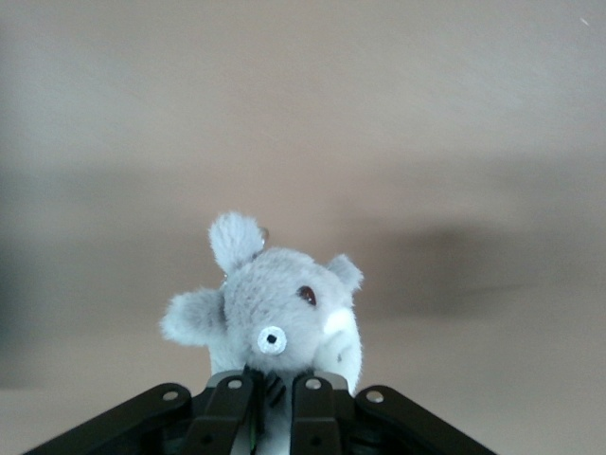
Seen from the camera, pixel 566,339 lies at a depth of 361 millimetres.
The distance between the lens and pixel 562,164 is 318 millimetres.
The camera sees pixel 80,329 at a depth of 341 millimetres.
Pixel 188,109 and pixel 122,400 are 288 millimetres apart.
